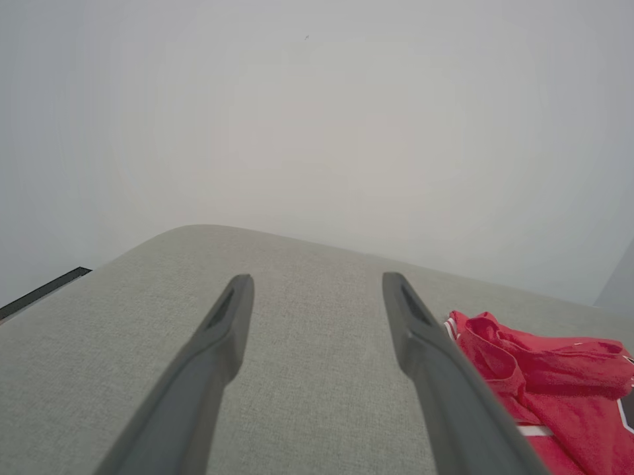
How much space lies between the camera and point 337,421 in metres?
0.258

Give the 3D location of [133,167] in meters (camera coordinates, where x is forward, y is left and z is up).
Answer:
(0.747, 0.423, 0.163)

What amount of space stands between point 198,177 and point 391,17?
0.513 metres

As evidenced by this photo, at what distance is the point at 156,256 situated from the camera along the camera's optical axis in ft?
1.519

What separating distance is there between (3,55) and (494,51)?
99.2 cm

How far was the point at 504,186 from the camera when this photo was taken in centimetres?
66.4

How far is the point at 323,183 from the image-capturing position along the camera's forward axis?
0.714 metres

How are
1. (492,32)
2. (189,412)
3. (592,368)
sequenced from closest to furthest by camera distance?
(189,412)
(592,368)
(492,32)

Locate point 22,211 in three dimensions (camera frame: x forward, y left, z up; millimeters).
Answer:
(835, 772, 68)

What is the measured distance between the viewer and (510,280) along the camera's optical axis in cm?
74.2

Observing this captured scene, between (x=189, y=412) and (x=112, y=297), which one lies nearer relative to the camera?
(x=189, y=412)

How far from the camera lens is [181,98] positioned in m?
0.678

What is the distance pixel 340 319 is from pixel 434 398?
1.006ft

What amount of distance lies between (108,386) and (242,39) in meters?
0.614

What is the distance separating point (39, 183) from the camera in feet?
2.601

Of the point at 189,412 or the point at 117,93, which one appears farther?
the point at 117,93

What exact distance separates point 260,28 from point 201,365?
2.241ft

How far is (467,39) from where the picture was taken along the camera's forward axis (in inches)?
22.19

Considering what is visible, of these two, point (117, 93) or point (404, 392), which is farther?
point (117, 93)

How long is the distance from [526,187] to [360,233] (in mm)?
360

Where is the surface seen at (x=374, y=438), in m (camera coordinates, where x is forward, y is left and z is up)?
(0.249, -0.044, -0.154)

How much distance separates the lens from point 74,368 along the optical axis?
0.272 m

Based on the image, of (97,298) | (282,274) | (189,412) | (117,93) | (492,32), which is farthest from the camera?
(117,93)
